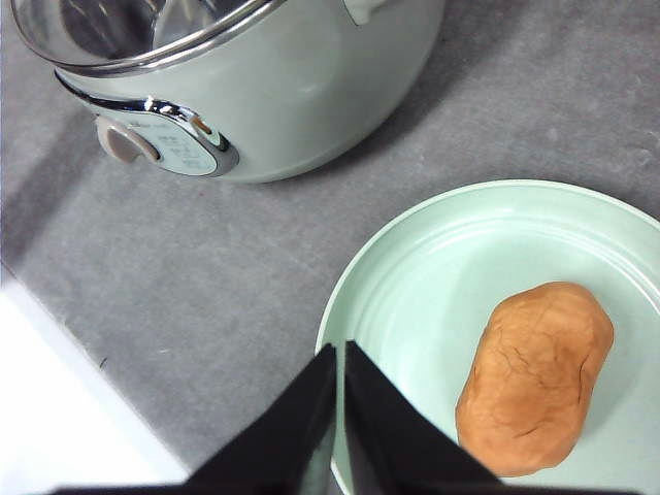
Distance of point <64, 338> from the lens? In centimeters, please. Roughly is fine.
Approximately 36 cm.
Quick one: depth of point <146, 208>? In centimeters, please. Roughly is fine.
Approximately 38 cm.
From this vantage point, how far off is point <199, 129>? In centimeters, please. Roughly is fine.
Approximately 25 cm.
